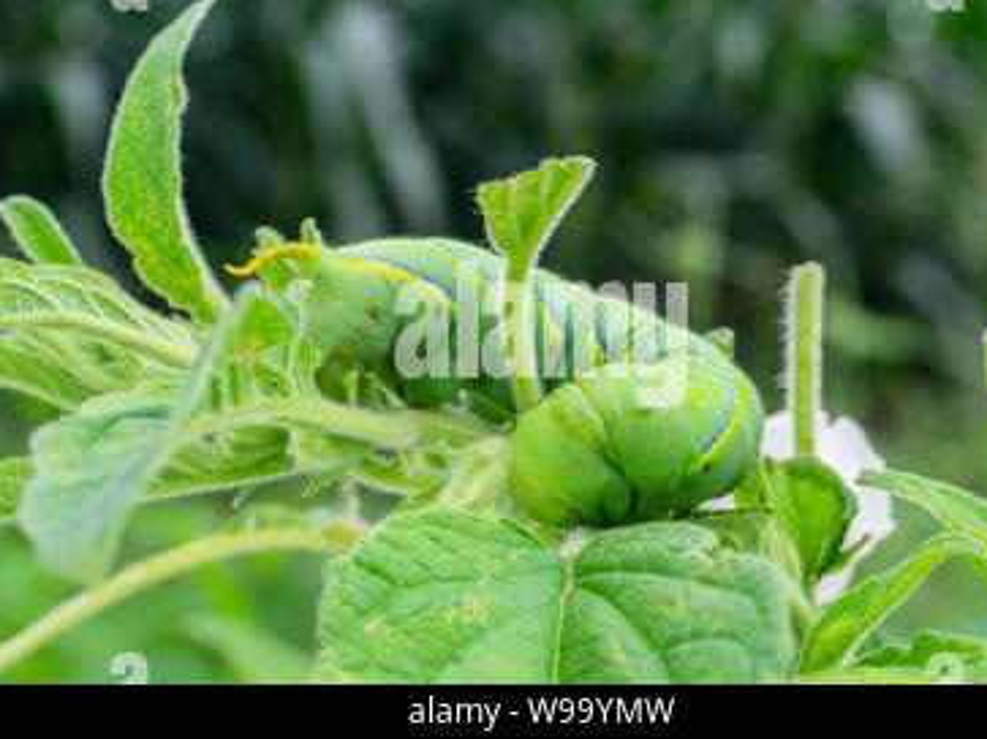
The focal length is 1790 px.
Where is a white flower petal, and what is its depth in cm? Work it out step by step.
Pixel: (846, 465)
Edges: (819, 417), (866, 555)
Size in pixels = √((866 − 819)² + (555 − 417)²) = 146 px
Real size ≈ 1.9 cm
Distance = focal length × real size / size in pixels = 1790 × 1.9 / 146 = 23.3 cm
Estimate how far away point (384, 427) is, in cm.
19.6
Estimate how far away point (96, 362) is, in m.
0.21
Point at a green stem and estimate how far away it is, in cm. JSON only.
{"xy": [148, 580], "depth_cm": 22.1}
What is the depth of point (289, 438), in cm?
19.7
